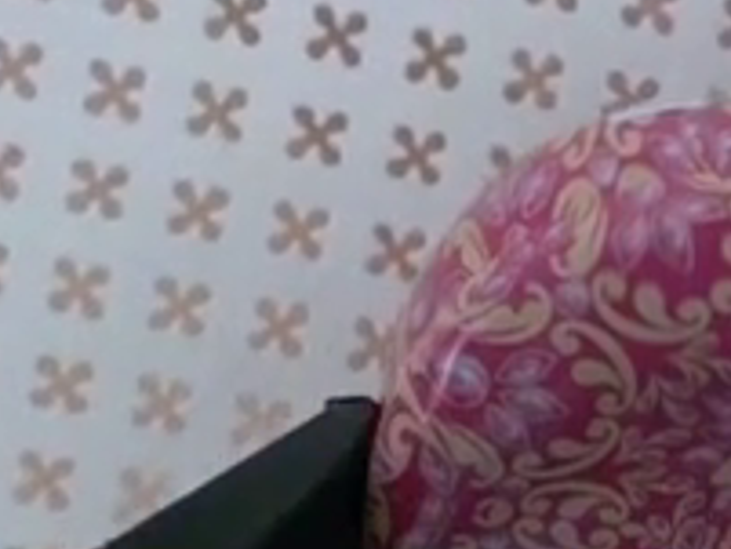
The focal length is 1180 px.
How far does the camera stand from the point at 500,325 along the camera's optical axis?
82mm

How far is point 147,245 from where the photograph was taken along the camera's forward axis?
0.141 meters

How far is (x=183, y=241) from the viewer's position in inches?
5.55

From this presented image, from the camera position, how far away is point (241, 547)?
78 mm

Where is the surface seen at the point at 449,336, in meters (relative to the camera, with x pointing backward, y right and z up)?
(-0.084, 0.006, -0.004)

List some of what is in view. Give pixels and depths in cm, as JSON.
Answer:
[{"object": "pink holder", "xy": [729, 452], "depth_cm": 8.2}]

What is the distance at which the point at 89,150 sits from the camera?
0.141m

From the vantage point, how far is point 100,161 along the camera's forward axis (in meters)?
0.141

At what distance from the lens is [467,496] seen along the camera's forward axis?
85 millimetres

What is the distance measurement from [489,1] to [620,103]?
0.019 m

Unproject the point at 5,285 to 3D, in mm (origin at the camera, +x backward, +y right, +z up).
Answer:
(-144, -39, -1)

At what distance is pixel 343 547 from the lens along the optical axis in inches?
3.61
